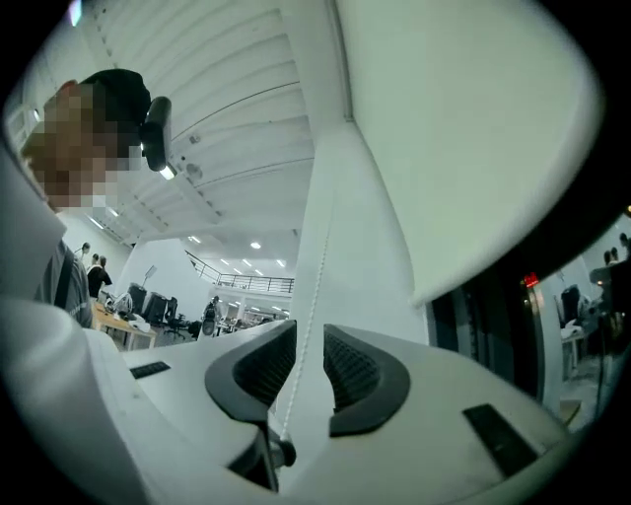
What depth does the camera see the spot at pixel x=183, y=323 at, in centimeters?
312.5
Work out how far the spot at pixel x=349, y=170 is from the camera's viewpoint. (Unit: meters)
0.429
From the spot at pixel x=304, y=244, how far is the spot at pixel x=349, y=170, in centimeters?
29.6
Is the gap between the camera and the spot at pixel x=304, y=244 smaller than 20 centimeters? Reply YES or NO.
NO
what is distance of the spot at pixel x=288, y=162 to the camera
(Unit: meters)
1.278
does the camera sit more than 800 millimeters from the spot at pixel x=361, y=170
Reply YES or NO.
NO
